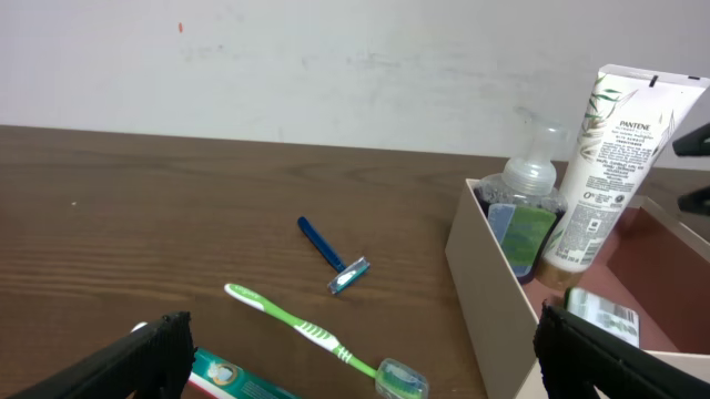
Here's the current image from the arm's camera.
Putting the tube into the spot the bottle @ [524, 205] currently occupies means moving it which way in the image, right or left? -> left
Is the blue ribbed handle's center x pixel coordinate less than the tube's? -> yes
If a horizontal line swept up the image from its bottom edge, which would it touch first, the tube or the bottle @ [524, 205]? -> the bottle
If the photo were rotated 90 degrees clockwise, which would be further right: the blue ribbed handle or the tube? -> the tube
Reading the photo left to right like a line of English text, do you come to the bottle @ [524, 205] before or after the photo's centre? -> after
